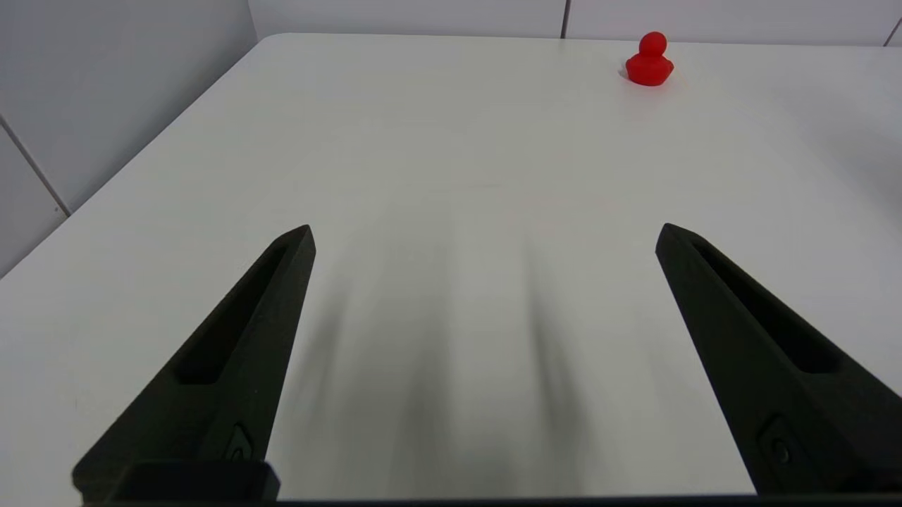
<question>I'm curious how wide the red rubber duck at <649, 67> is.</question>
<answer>3.8 cm.</answer>
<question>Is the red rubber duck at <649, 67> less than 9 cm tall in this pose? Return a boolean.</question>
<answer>True</answer>
